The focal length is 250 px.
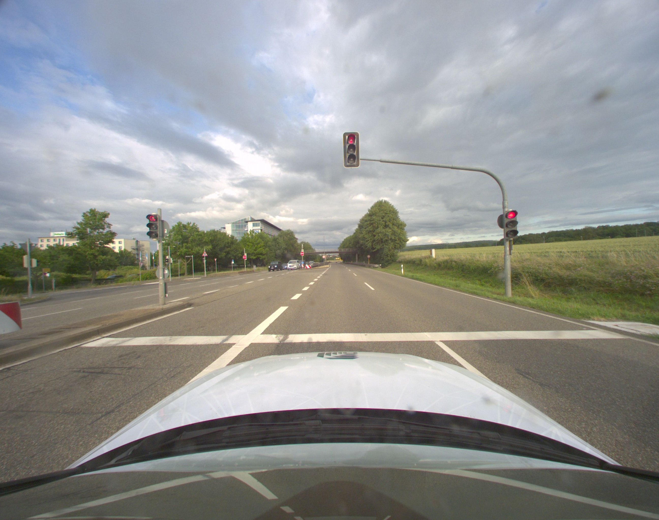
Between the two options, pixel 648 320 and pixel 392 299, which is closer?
pixel 648 320

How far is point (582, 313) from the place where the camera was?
6.42 metres

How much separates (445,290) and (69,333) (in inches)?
501

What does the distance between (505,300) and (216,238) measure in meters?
60.0

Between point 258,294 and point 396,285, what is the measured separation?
308 inches

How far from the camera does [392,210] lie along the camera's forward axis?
51.6 metres

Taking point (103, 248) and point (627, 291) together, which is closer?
point (627, 291)

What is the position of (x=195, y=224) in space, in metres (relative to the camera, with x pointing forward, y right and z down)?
(49.10, -27.56, -6.67)

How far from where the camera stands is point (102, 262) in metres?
40.9

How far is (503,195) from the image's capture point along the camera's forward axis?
1018cm

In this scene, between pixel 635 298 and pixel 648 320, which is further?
pixel 635 298

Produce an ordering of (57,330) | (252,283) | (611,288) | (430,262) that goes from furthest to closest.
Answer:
(430,262)
(252,283)
(611,288)
(57,330)

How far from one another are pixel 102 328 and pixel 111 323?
0.44m

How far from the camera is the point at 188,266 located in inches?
2266

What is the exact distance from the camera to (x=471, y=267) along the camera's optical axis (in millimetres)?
19083

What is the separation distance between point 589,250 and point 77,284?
70.9 meters

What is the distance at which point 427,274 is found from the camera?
82.7 feet

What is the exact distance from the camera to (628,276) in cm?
887

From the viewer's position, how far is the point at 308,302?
8951 mm

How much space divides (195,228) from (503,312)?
5375 cm

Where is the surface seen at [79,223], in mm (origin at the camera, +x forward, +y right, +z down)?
(42717, -44051, -5976)

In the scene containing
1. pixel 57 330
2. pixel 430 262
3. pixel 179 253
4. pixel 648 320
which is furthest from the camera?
pixel 179 253

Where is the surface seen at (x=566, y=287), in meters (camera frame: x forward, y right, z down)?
(10.65, 10.05, 1.22)
